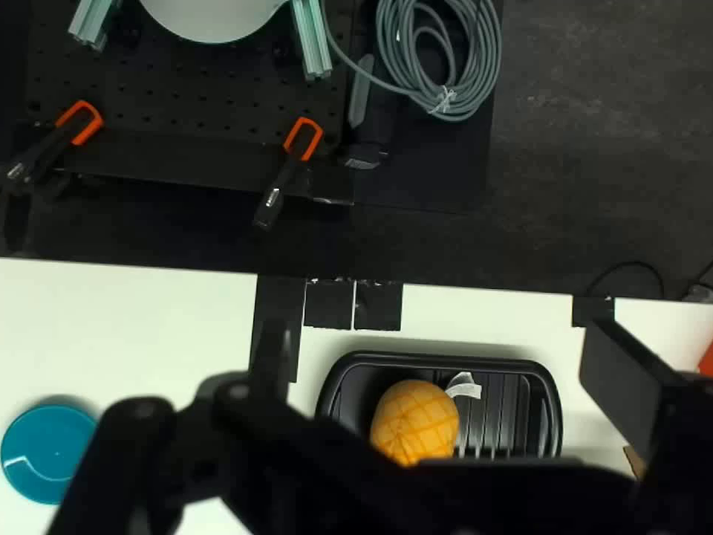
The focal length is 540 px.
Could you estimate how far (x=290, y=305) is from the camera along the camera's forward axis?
0.554m

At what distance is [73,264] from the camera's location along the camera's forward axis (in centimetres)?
52.2

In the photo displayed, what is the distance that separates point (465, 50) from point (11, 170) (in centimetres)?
46.3

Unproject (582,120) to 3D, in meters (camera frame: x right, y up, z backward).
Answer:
(0.582, 0.381, -1.445)

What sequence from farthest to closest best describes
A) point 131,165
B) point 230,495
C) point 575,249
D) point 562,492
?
point 575,249 → point 131,165 → point 230,495 → point 562,492

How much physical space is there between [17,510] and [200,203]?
885 millimetres

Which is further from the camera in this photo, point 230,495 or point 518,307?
point 518,307

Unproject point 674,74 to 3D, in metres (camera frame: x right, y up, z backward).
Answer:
(0.834, 0.508, -1.486)

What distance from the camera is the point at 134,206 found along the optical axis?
1.287m

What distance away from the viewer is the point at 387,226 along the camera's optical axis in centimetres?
137.4

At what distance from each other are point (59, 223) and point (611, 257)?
139.0 centimetres

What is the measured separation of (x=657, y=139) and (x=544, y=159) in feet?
1.042

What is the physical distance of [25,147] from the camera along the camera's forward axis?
1.725ft

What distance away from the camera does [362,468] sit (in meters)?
0.086

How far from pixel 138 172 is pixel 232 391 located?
485 mm

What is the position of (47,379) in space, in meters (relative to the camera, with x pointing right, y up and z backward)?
(-0.303, -0.110, -0.520)

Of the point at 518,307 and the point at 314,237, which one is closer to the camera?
the point at 518,307

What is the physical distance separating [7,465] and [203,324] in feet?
0.757

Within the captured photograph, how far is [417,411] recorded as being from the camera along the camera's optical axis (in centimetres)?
49.6

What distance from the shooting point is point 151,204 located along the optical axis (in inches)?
50.87

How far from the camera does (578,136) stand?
1.444m

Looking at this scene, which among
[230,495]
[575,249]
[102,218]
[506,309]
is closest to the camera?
[230,495]

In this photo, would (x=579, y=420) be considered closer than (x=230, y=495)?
No
